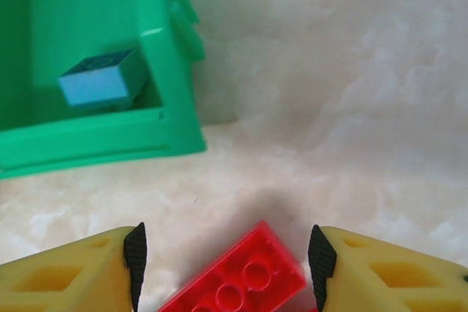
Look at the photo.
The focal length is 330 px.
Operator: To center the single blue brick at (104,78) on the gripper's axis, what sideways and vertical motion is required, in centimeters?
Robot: The gripper should go 6 cm to the left and 2 cm up.
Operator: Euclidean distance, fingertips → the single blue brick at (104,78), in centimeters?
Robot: Around 10 cm, I'd say.
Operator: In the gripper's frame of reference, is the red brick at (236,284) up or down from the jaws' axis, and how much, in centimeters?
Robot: The gripper's vertical error to the red brick at (236,284), expressed in its own frame, is 6 cm down.
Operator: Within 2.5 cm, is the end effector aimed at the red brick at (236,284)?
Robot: no
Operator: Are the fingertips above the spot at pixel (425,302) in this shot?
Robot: Yes.
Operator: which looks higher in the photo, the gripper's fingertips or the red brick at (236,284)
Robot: In the photo, the gripper's fingertips appear higher than the red brick at (236,284).
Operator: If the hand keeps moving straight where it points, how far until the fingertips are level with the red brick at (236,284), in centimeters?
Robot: Looks like 3 cm.
